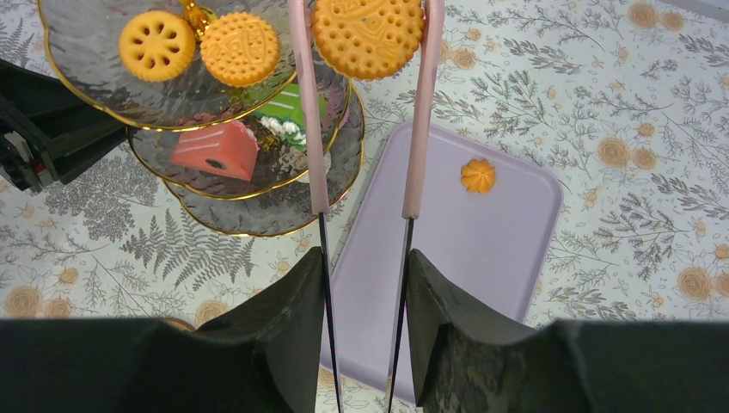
1. Of the orange biscuit near column 241, row 43 and the lilac tray, which has the smaller depth?
The orange biscuit
2. How far should the jaws open to grab the small orange pastry near column 477, row 172 (millimeters)?
40 mm
3. Distance of the green cake from the lens (millimeters)?
297 mm
